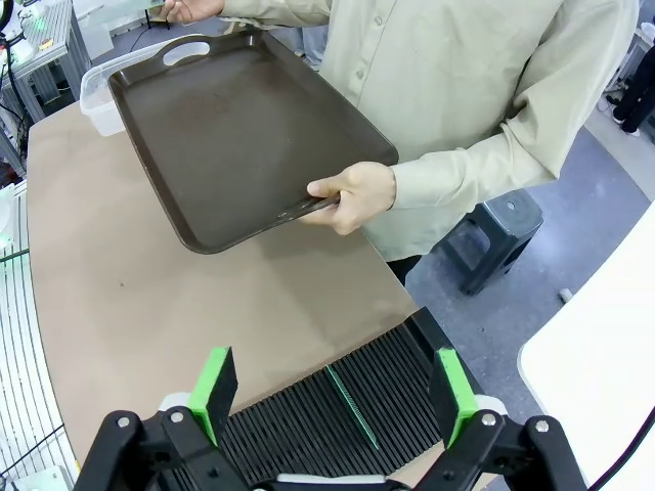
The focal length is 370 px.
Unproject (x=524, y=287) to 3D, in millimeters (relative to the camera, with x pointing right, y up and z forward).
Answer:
(941, -163, 1579)

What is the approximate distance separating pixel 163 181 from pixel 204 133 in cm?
10.2

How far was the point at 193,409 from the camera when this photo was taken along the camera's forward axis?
10.7 cm

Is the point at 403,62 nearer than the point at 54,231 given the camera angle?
Yes

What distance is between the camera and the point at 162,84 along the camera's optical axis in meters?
0.520

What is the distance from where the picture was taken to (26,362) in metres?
0.573

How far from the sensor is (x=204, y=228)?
0.401m

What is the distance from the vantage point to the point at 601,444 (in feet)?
1.522

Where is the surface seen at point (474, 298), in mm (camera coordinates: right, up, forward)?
(651, -196, 1534)

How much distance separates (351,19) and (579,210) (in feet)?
6.763

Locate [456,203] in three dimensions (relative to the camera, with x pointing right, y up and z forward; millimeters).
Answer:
(172, 68, 466)

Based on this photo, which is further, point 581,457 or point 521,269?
point 521,269

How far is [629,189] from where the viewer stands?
6.769 feet

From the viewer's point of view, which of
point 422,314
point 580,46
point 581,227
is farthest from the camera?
point 581,227

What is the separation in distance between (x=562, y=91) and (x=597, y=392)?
1.730ft

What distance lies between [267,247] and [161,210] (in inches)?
8.58

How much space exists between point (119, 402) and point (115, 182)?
1.417ft

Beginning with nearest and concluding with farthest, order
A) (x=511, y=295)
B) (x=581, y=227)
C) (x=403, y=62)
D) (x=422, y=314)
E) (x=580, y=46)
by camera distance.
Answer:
(x=580, y=46)
(x=403, y=62)
(x=422, y=314)
(x=511, y=295)
(x=581, y=227)

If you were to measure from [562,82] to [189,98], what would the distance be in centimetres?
52.8

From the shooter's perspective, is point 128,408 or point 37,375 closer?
point 128,408

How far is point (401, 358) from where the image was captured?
51.5 centimetres

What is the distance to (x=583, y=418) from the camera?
0.490m

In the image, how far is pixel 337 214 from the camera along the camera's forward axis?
41.2 centimetres
